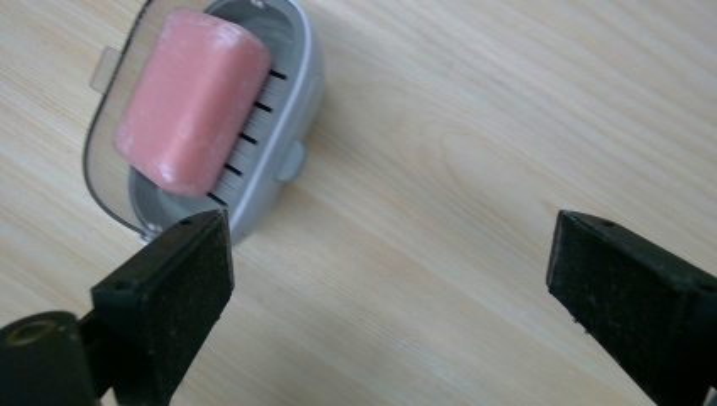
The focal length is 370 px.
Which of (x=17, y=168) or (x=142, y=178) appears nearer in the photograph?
(x=142, y=178)

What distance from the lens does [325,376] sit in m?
0.22

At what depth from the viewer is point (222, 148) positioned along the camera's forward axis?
0.562 ft

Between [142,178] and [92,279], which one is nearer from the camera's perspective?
[142,178]

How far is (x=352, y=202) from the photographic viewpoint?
0.711 ft

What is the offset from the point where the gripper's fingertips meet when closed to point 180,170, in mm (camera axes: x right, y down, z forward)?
(-88, -21, 50)

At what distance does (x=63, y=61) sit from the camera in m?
0.22

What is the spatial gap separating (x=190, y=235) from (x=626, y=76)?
241 mm

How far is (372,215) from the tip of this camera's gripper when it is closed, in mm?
104

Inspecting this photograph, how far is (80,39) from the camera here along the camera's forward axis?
0.715 ft

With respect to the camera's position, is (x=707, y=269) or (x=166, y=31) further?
(x=707, y=269)

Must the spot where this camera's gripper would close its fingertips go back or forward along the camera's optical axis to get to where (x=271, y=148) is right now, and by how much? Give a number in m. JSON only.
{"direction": "forward", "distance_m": 0.053}

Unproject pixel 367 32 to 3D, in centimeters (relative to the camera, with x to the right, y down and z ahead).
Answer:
(0.6, -9.8, 21.1)

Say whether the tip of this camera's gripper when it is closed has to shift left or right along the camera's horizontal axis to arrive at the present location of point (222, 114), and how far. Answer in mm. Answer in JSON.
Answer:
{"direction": "left", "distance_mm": 70}

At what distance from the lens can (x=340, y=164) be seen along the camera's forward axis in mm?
216

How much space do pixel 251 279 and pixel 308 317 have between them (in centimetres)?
4.1

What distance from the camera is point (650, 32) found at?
20.5 cm

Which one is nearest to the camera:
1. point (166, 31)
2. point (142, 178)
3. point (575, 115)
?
point (166, 31)

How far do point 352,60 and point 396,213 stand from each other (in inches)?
3.65

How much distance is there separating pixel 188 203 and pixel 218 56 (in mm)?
74

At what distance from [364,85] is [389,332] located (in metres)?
0.15

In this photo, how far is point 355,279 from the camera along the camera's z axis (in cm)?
21.9

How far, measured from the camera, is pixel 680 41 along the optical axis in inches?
8.06

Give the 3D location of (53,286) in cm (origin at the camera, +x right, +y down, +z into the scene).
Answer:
(-19.0, 5.2, 22.7)

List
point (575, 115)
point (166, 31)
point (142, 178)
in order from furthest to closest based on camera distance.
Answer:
point (575, 115) → point (142, 178) → point (166, 31)

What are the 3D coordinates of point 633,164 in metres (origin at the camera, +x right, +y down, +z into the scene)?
(0.158, -0.022, 0.209)

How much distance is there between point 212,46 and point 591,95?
0.20m
